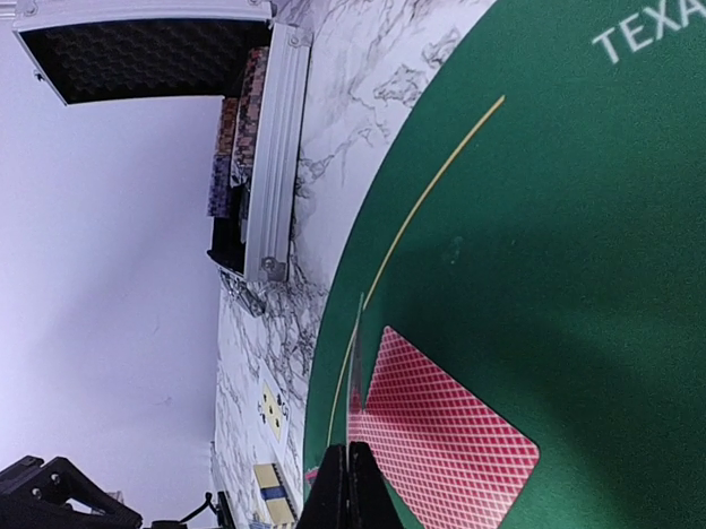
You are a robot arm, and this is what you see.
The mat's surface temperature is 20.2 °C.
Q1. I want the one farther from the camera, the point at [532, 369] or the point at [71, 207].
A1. the point at [71, 207]

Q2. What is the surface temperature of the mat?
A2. The mat's surface temperature is 20.2 °C.

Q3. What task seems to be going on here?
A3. Handling playing cards

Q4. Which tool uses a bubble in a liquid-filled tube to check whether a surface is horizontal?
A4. A spirit level uses a bubble to check that.

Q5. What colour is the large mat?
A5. The mat is green.

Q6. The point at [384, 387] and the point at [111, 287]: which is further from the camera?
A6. the point at [111, 287]

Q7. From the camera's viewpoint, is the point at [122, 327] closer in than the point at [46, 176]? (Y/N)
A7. N

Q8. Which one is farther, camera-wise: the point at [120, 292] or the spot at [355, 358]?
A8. the point at [120, 292]

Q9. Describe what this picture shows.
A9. A gripper is over a red-patterned card on a round mat, with an open metal-edged case holding stacks of chips on a marble-look surface nearby.

